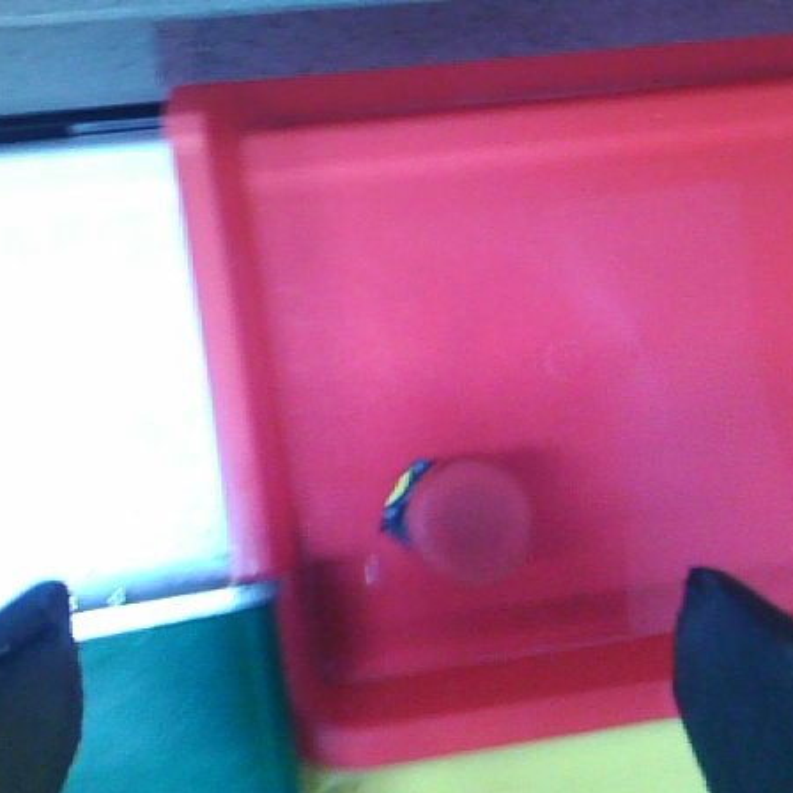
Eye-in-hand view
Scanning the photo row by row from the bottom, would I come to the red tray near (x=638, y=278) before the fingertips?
no
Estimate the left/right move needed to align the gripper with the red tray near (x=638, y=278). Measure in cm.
9.9 right
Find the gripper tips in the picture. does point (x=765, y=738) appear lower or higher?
lower
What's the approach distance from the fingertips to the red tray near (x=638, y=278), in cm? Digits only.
24.4
